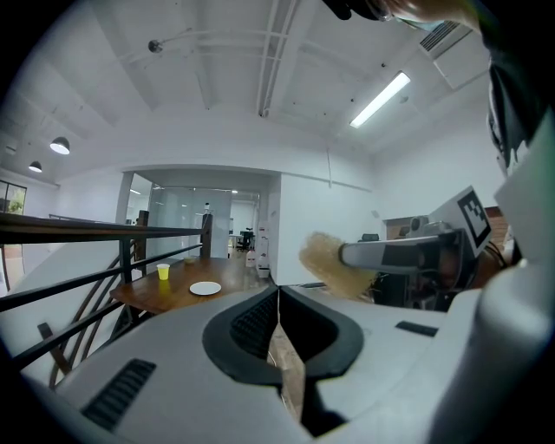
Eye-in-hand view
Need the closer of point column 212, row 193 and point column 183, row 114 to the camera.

Pretty sure it's point column 183, row 114.

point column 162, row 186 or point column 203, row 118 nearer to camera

The nearer one is point column 203, row 118.

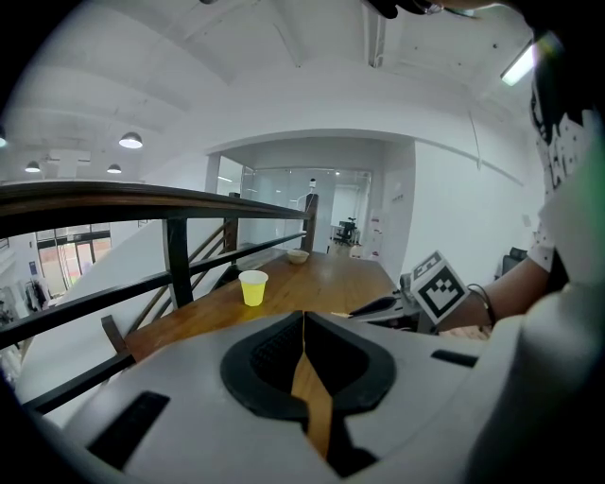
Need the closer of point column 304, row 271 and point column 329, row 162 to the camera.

Pretty sure it's point column 304, row 271.

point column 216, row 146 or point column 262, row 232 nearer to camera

The nearer one is point column 216, row 146.

